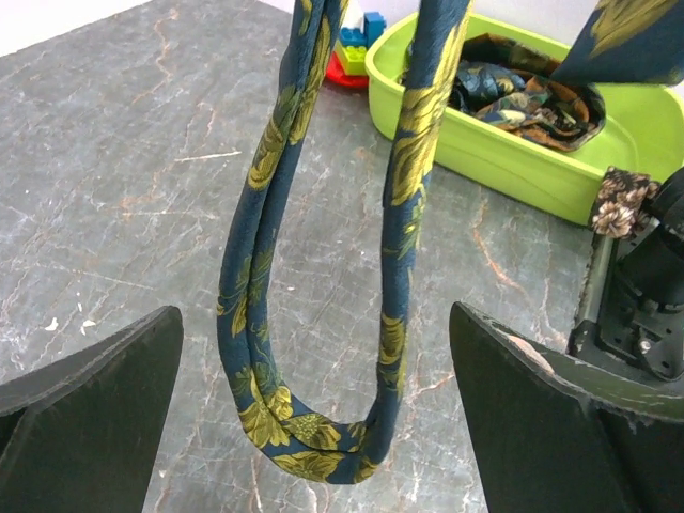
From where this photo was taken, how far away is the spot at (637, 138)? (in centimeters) 61.1 centimeters
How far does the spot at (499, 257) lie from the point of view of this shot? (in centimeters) 46.0 centimeters
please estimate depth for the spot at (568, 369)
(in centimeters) 9.4 centimeters
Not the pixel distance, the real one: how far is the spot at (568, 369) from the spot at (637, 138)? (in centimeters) 64.1 centimeters
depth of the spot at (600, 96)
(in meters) 0.592 meters
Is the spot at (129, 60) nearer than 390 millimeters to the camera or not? no
